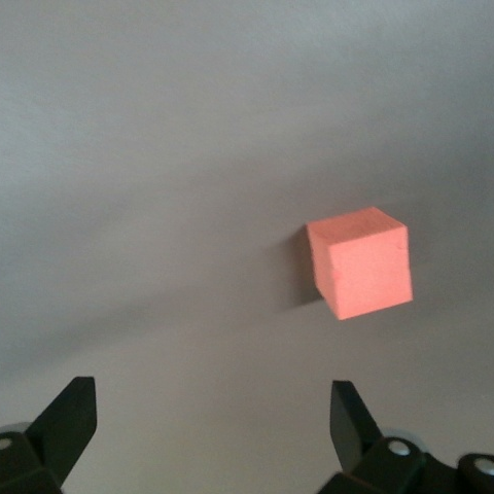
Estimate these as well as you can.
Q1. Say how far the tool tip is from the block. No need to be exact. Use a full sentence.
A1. The block is located 17 centimeters from the end effector's fingertips.

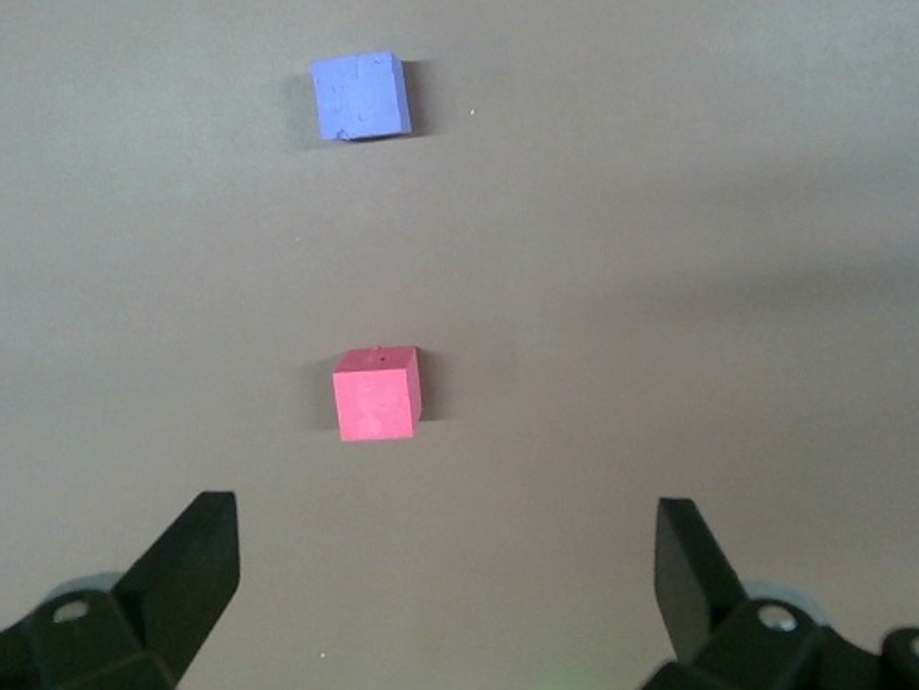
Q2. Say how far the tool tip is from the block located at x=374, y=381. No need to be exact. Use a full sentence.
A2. The block located at x=374, y=381 is located 41 centimeters from the end effector's fingertips.

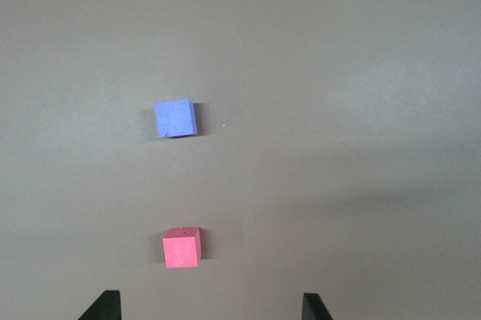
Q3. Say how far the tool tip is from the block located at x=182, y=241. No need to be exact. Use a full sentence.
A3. The block located at x=182, y=241 is located 41 centimeters from the end effector's fingertips.

